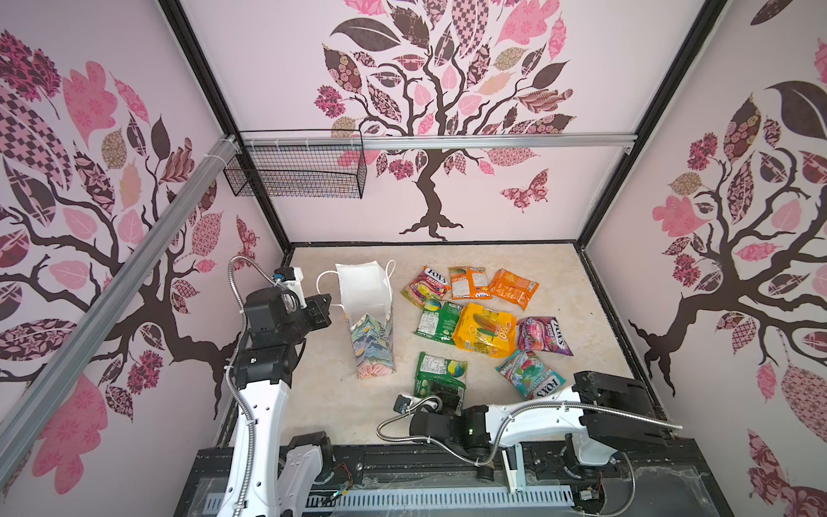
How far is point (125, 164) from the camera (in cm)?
59.0
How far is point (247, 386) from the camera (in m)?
0.471
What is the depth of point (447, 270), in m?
1.152
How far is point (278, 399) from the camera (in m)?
0.473
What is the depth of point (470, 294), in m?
1.042
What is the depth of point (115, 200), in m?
0.569
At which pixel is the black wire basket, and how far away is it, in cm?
(324, 169), 81.0 cm
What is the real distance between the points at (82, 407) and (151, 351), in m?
0.146
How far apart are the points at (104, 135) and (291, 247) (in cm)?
69.3
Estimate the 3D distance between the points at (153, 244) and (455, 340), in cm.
75.2
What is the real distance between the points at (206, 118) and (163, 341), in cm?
57.5
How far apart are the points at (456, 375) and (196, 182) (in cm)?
81.6
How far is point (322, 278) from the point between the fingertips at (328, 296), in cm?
5.6
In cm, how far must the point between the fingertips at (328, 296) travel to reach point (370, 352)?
19.3
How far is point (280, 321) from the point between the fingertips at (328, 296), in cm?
19.8
